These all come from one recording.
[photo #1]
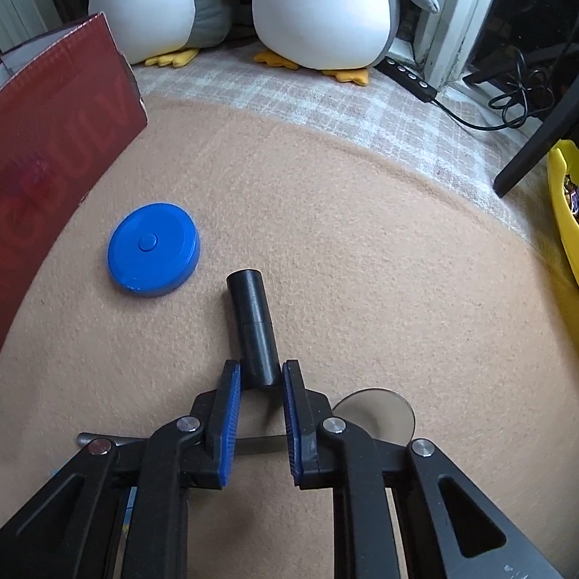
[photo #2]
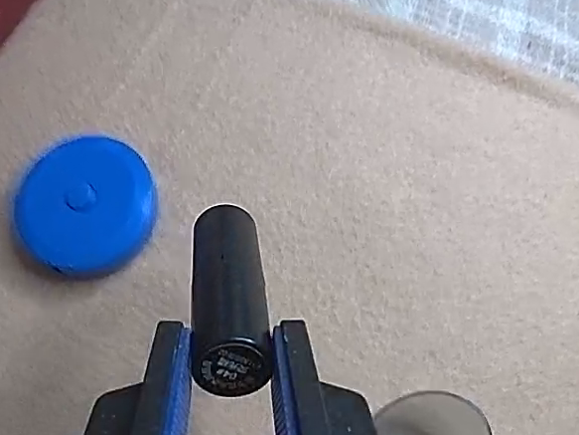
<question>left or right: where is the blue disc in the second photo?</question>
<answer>left</answer>
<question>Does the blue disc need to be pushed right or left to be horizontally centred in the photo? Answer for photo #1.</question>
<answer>right</answer>
